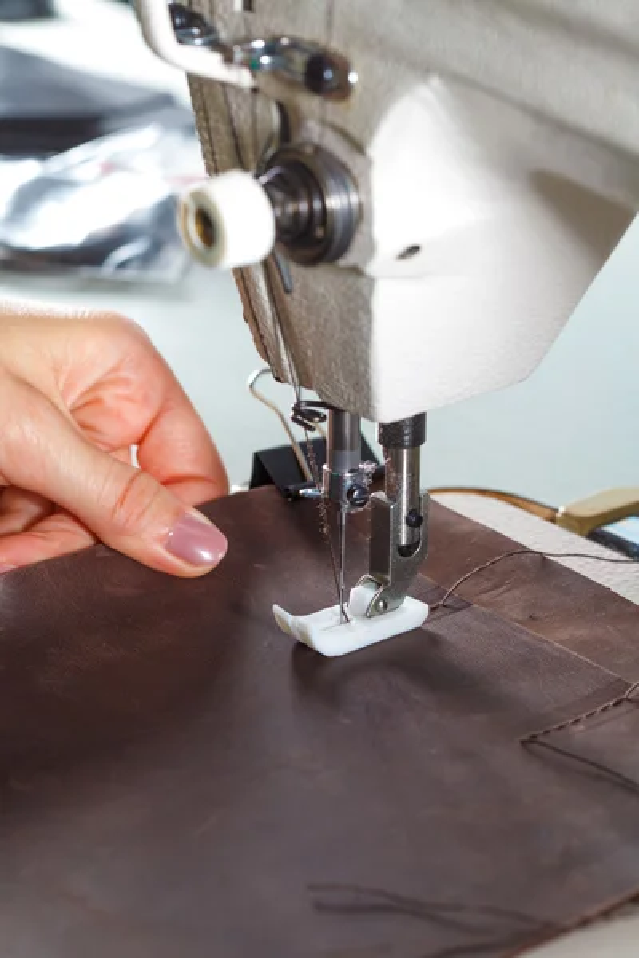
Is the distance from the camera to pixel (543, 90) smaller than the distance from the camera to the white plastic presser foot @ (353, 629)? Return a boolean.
True

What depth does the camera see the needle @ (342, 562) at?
Approximately 44 centimetres

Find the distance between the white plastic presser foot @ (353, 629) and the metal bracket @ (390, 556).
Approximately 2 centimetres

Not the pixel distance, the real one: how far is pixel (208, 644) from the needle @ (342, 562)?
Approximately 3 centimetres

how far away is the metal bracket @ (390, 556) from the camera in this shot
Approximately 44 centimetres

